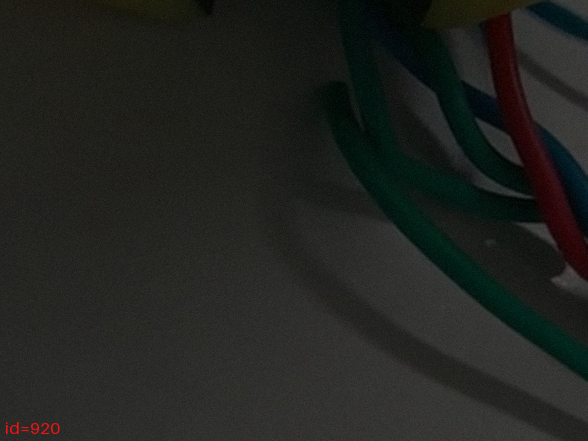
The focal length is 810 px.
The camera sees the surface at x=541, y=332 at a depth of 3.5 inches.
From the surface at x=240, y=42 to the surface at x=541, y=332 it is 1.9 inches.
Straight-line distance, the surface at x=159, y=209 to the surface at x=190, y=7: 0.8 inches.
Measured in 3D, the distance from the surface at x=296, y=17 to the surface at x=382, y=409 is 1.8 inches.
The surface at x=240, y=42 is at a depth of 3.7 inches.
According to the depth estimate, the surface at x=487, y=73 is 4.0 inches from the camera.
